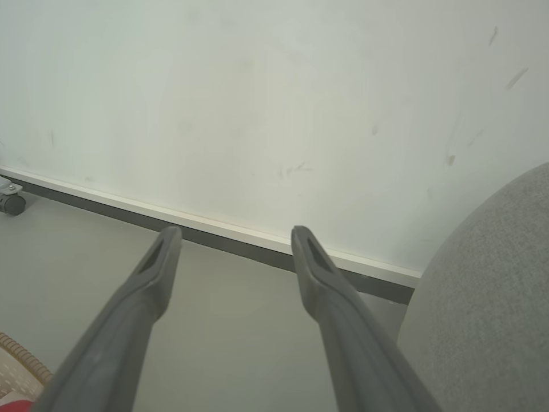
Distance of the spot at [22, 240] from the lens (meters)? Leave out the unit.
0.573
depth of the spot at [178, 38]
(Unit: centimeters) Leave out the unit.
38.7
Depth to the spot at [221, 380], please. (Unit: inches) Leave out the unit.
13.8
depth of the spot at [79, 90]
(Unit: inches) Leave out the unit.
19.4
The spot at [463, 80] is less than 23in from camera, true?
yes
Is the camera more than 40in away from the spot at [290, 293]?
no
